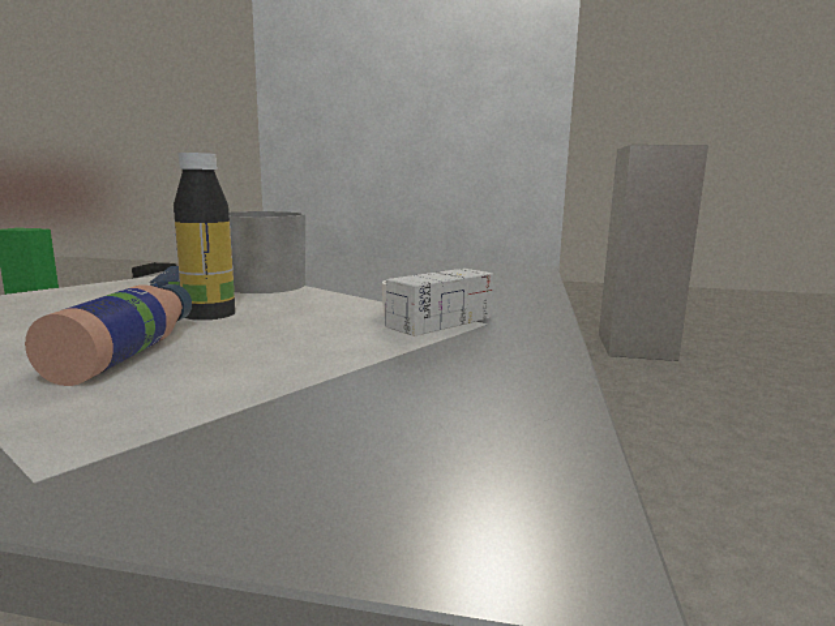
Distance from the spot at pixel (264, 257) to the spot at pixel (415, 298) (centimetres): 22.3 centimeters
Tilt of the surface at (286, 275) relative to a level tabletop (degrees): 88 deg
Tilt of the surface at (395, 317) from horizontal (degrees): 90 deg
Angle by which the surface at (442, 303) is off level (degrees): 90 deg
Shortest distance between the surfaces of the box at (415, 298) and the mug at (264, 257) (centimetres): 18.2 centimeters
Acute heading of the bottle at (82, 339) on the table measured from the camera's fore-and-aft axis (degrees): 4 deg
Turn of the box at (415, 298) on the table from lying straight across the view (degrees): 42 deg
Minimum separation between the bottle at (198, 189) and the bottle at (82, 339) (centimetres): 2.7 centimeters
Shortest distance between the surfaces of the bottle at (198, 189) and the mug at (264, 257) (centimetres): 6.7 centimeters
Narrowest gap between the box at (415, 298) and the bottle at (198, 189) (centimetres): 14.4 centimeters
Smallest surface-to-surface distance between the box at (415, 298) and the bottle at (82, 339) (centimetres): 15.8 centimeters
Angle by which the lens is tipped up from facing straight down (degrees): 76 deg
